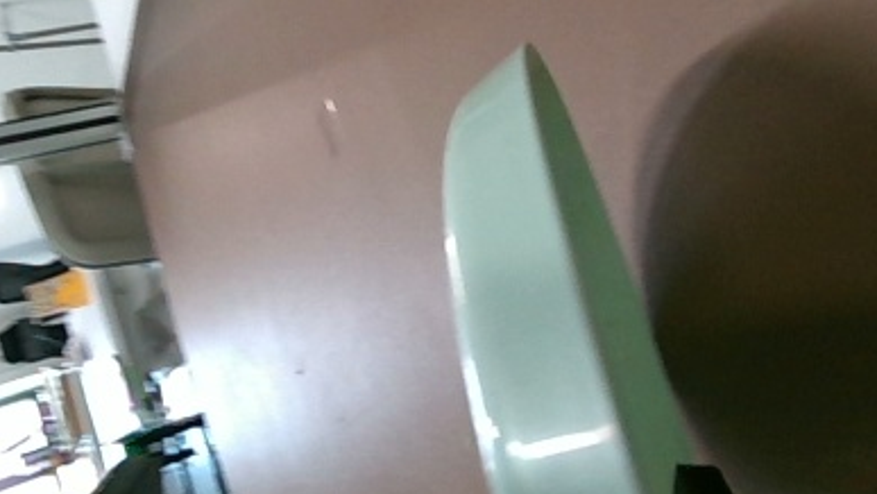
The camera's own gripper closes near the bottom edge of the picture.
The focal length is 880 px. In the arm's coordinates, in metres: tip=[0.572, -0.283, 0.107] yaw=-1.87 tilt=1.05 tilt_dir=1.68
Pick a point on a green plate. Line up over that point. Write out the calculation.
Green plate: pixel (549, 393)
Spot straight below the gripper: (820, 291)
Offset right in the picture: about 0.012 m (measured in the arm's xy plane; from this camera angle, the point appears left of the landing spot)
Offset up in the picture: about 0.021 m (measured in the arm's xy plane; from this camera angle, the point appears below the landing spot)
Picture right, in the arm's axes = (cos(yaw), sin(yaw)) = (cos(-1.87), sin(-1.87)) = (-0.295, -0.956)
Picture up, in the arm's axes = (-sin(yaw), cos(yaw)) = (0.956, -0.295)
Move = offset right * picture right + offset up * picture up = 0.012 * (-0.295, -0.956) + 0.021 * (0.956, -0.295) = (0.017, -0.018) m
New position = tip + move = (0.572, -0.283) + (0.017, -0.018) = (0.589, -0.301) m
Distance to move = sqrt(0.017^2 + (-0.018)^2) = 0.025 m
Lined up already (within 0.02 m)? 0.025 >= 0.02, so no
